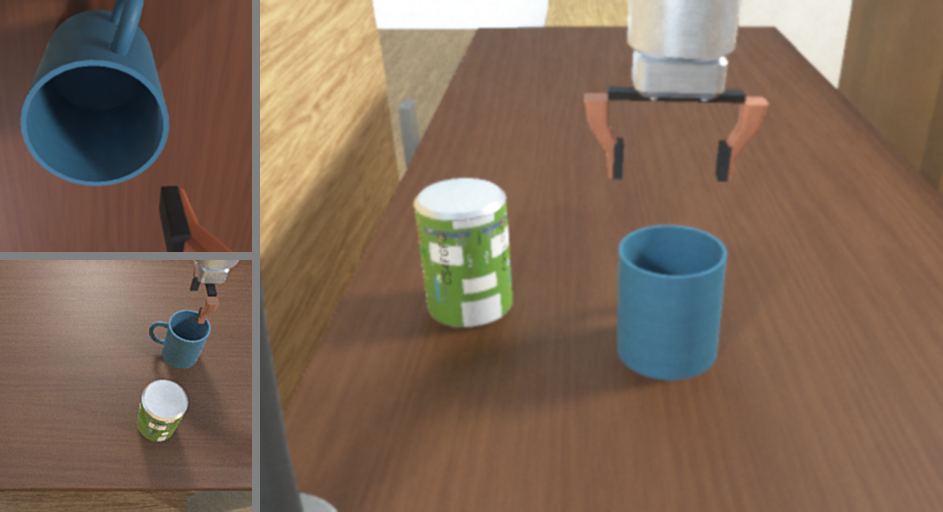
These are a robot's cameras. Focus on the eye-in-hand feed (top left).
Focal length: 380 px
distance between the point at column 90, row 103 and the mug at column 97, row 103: 0.6cm
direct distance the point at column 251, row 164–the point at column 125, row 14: 21.1cm
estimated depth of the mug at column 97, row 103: 30.4cm
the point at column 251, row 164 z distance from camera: 34.8cm
